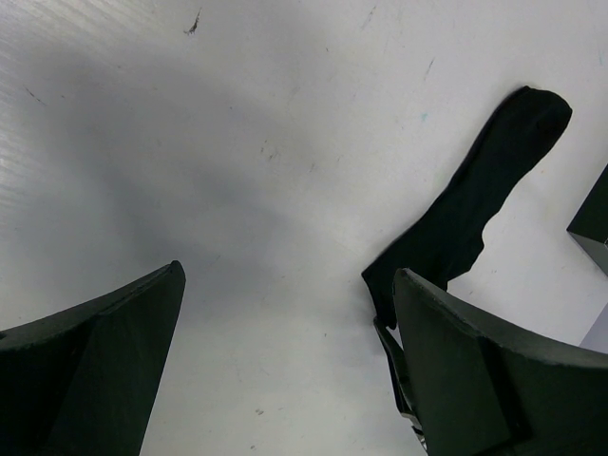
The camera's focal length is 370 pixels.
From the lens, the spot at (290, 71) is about 0.210 m away.
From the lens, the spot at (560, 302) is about 0.583 m away.
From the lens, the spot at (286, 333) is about 0.290 m away.
